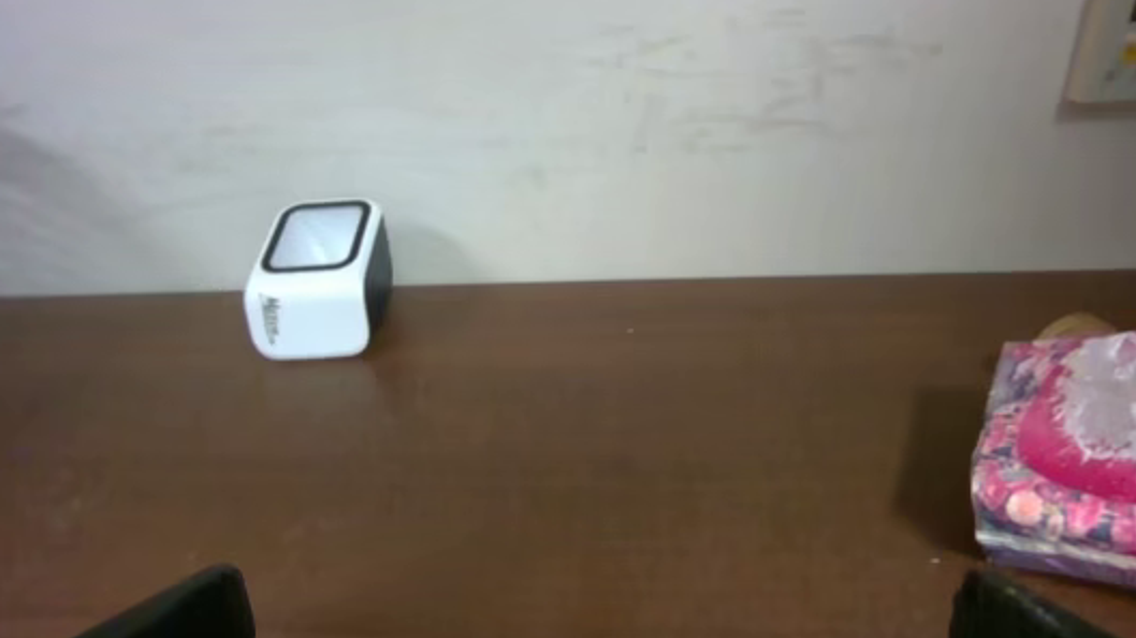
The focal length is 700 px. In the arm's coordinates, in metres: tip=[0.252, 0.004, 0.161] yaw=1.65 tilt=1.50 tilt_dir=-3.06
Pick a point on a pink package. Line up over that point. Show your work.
Pink package: pixel (1130, 450)
Going straight down, the gripper lands: below the picture
Error right in the picture ≈ 0.210 m
Error up in the picture ≈ 0.161 m
Picture right, in the arm's axes = (cos(yaw), sin(yaw)) = (cos(1.65), sin(1.65)) = (-0.079, 0.997)
Picture up, in the arm's axes = (-sin(yaw), cos(yaw)) = (-0.997, -0.079)
Move = error right × picture right + error up × picture up = 0.210 × (-0.079, 0.997) + 0.161 × (-0.997, -0.079) = (-0.177, 0.197) m
Target = tip + move = (0.252, 0.004) + (-0.177, 0.197) = (0.075, 0.201) m
Distance to move = √((-0.177)² + 0.197²) = 0.265 m
Lined up before moving (within 0.02 m)? 0.265 ≥ 0.02, so no
